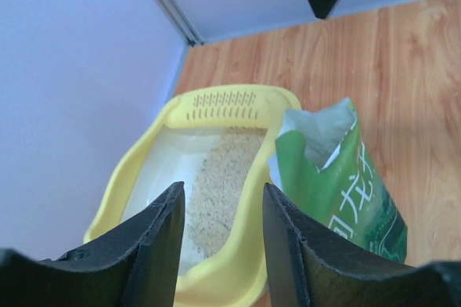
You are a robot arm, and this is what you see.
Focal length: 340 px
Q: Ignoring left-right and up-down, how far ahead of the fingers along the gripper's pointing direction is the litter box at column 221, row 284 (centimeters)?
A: 4.1 cm
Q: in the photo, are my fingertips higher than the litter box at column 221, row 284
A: yes
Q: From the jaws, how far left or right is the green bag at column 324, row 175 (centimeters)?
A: 8.5 cm to the right
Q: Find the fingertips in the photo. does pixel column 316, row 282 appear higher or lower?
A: lower
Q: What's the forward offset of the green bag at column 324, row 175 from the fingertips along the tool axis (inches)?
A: 3.4 in
